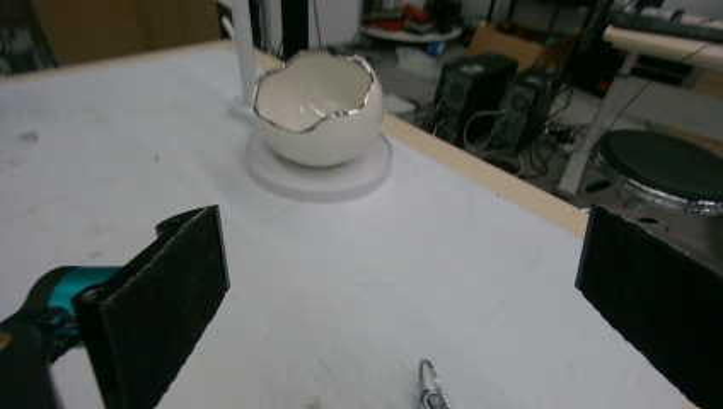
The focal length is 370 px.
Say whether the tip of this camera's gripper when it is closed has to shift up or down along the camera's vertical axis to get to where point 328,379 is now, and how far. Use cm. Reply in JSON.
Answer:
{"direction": "down", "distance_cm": 10.7}

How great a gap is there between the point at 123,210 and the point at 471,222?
1.090 feet

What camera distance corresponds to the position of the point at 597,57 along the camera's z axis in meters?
2.326

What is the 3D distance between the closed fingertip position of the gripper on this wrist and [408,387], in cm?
17.0

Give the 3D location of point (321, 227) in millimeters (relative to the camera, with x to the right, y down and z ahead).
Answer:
(-37, 22, 346)

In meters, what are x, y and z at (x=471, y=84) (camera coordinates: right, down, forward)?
(0.457, -0.496, 1.534)

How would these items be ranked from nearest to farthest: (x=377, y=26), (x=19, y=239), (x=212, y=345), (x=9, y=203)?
(x=212, y=345), (x=19, y=239), (x=9, y=203), (x=377, y=26)

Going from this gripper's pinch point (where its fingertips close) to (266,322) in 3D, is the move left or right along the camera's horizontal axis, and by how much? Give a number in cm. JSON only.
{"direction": "left", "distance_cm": 7.7}

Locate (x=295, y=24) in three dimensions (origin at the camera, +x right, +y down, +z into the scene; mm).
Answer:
(-251, -686, 1414)

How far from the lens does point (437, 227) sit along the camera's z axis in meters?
0.358

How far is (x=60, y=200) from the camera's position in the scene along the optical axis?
0.348 metres

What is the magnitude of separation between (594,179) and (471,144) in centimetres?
53.7

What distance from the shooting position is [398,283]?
303mm

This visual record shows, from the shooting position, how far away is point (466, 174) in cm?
43.3

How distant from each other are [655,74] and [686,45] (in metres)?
0.573

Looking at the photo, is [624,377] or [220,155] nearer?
[624,377]

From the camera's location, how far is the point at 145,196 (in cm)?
36.2

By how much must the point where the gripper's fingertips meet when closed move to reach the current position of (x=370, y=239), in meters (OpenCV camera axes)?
(0.000, 0.026, 0.227)

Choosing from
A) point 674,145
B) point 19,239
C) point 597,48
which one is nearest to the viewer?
point 19,239

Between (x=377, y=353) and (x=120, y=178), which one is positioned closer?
(x=377, y=353)

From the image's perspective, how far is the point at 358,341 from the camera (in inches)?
10.27

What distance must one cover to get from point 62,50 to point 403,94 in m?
1.675

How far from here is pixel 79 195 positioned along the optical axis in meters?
0.356

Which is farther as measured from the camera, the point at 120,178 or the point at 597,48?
the point at 597,48

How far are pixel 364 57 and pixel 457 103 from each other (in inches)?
47.22

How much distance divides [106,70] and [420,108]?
163.3cm

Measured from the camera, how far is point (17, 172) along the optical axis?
37.4 centimetres
